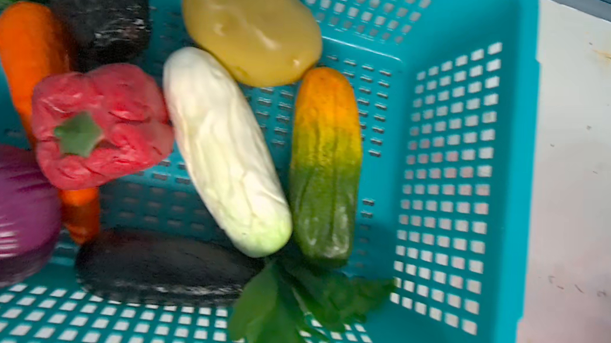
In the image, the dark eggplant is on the left.
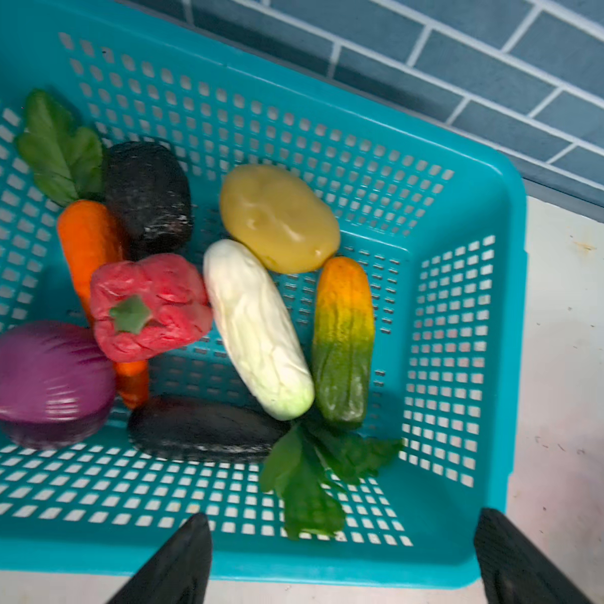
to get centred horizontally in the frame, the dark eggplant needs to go right.
